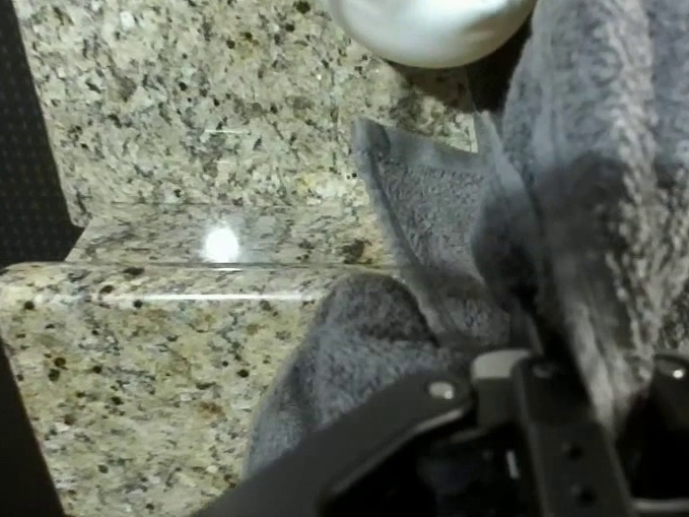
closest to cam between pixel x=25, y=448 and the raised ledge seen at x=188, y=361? the raised ledge seen at x=188, y=361
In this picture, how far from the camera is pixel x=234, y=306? 42.0 centimeters
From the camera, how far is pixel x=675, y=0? 12.3 centimeters
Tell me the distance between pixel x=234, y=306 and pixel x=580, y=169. 31.7 centimeters
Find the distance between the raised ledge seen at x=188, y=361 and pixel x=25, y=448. 166.8 centimeters
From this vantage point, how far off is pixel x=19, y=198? 152.3 centimeters
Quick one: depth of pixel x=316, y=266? 43.5 centimeters
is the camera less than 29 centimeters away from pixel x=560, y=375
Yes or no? yes
